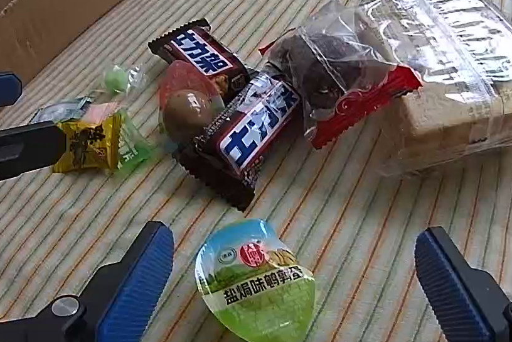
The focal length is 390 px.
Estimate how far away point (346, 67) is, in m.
0.168
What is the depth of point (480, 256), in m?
0.141
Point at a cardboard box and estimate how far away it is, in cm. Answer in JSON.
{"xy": [22, 12], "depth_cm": 21.2}
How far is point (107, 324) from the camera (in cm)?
6.8
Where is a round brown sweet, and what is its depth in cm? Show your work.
Position in the image: (189, 112)
Endpoints: (166, 133), (204, 95)
Size in the image = √((204 - 166)² + (133 - 95)²) = 54 px
Actual size ≈ 2.7 cm
Depth = focal length · actual size / size in the image = 390 · 2.7 / 54 = 19.5 cm
